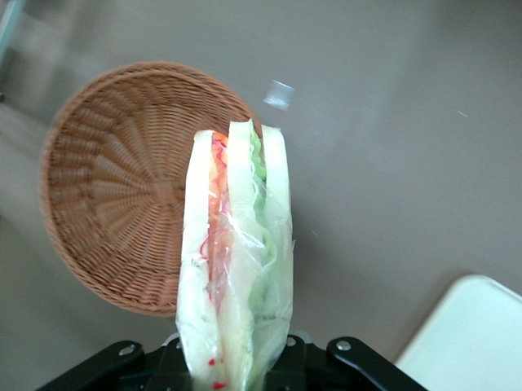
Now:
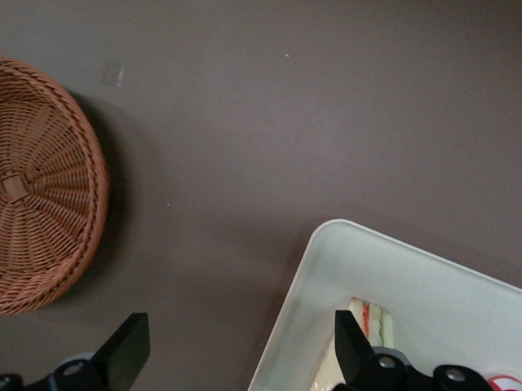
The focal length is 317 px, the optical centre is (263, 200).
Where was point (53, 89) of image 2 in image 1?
[242, 110]
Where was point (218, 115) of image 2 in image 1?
[382, 157]
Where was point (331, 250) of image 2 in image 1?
[467, 302]
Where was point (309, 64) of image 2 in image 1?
[483, 127]
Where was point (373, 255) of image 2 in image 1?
[506, 314]
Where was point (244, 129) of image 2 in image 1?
[405, 175]
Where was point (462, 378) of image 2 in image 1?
on the gripper
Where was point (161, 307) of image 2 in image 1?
hidden
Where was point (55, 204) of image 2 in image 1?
hidden
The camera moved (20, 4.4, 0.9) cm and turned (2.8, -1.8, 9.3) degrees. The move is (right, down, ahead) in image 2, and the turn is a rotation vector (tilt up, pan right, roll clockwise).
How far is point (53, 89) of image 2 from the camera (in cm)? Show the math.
In image 1: (242, 110)
Lens distortion: small
Corrected for the turn = (242, 110) rotated by (-2.8, 1.8, -9.3) degrees = (239, 130)
Disparity in x = 239 - 53 = 186 px
Pixels from centre = 239 - 263 = -24 px
Depth = (focal length × move right - pixels from centre × move ahead) / disparity = (317 × 20 - (-24) × 0.9) / 186 = (6340 - (-21.6)) / 186 = 6361.6 / 186 = 34.2 cm
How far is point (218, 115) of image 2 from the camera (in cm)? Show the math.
In image 1: (382, 157)
Lens distortion: small
Corrected for the turn = (382, 157) rotated by (-2.8, 1.8, -9.3) degrees = (385, 153)
Disparity in x = 385 - 218 = 167 px
Pixels from centre = 385 - 263 = 122 px
Depth = (focal length × move right - pixels from centre × move ahead) / disparity = (317 × 20 - 122 × 0.9) / 167 = (6340 - 109.8) / 167 = 6230.2 / 167 = 37.3 cm
